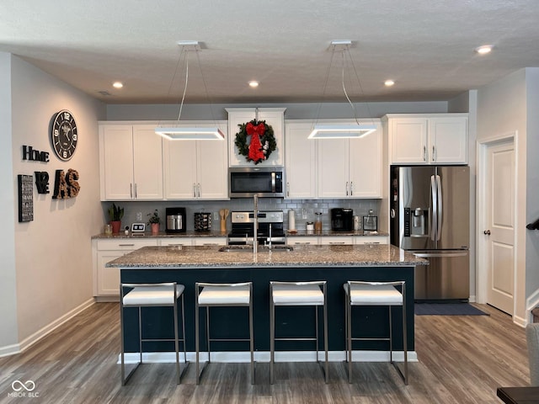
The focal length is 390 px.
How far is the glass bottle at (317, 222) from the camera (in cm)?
561.5
